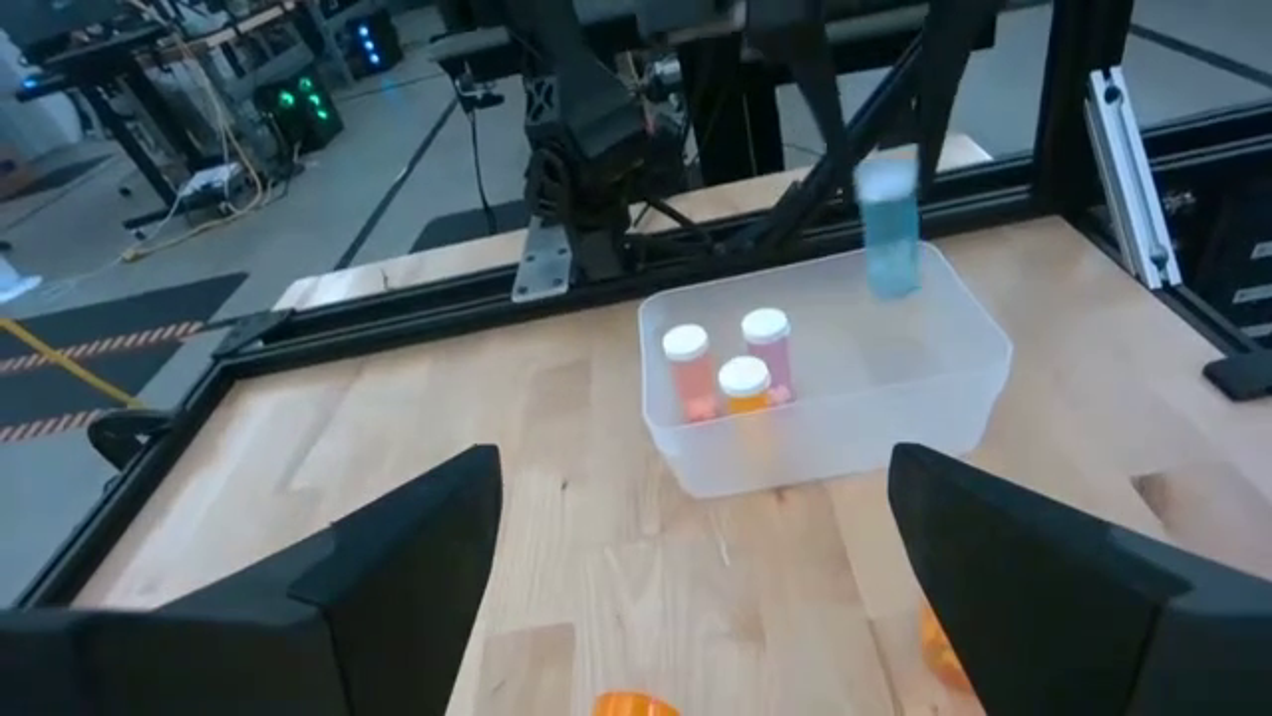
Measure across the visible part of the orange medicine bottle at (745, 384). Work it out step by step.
Physical span ≈ 2.6 cm
Edge pixels: (722, 390), (771, 378)
Span in pixels = √((771 − 722)² + (390 − 378)²) = 50 px
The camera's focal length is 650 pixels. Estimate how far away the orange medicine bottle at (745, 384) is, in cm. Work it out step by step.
Depth = focal length × physical span / span in pixels = 650 × 2.6 / 50 = 33.8 cm
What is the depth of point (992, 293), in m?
0.441
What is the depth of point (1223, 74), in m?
2.206
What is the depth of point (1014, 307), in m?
0.425
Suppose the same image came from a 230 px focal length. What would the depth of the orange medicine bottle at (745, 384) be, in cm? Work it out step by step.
Depth = focal length × physical span / span in pixels = 230 × 2.6 / 50 = 12.0 cm
